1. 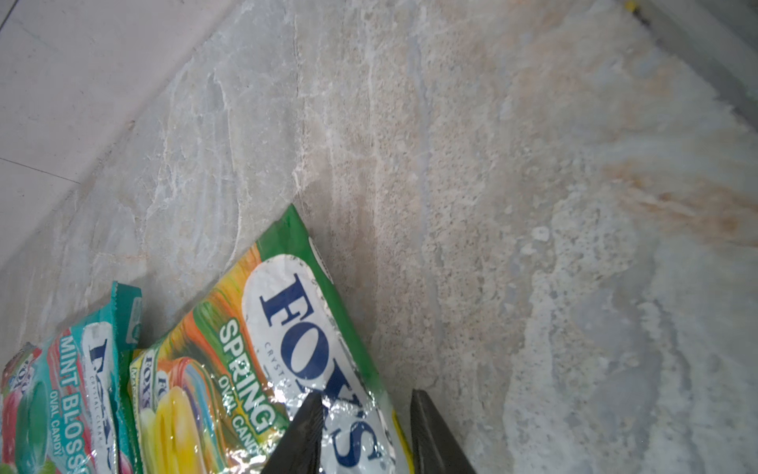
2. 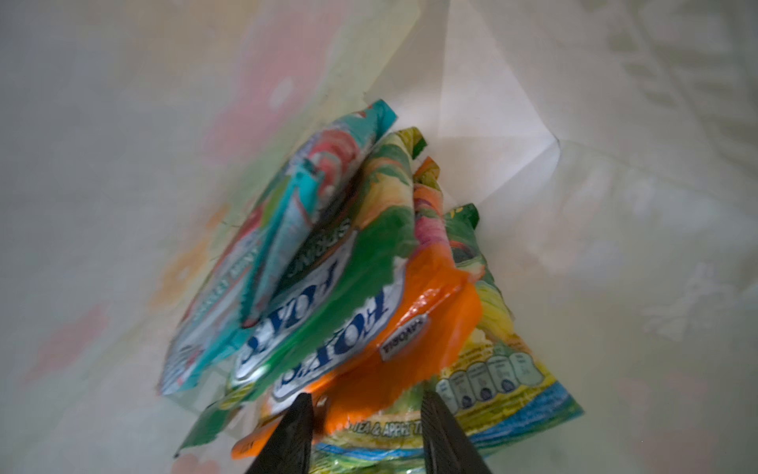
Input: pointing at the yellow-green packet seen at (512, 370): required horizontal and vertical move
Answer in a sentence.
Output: The move is 5.5 cm to the right and 0.9 cm up.
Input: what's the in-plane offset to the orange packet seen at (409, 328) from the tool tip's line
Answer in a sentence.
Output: I'd say 1.6 cm to the right and 2.6 cm up.
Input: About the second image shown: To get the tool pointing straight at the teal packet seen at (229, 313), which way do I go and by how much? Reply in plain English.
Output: 5.1 cm to the left and 2.3 cm up in the gripper frame.
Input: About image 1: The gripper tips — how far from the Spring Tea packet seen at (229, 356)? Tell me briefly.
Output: Something like 6.2 cm.
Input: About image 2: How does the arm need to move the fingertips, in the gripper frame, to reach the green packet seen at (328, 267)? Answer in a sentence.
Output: 1.4 cm to the left, 3.3 cm up and 3.6 cm forward to get there.
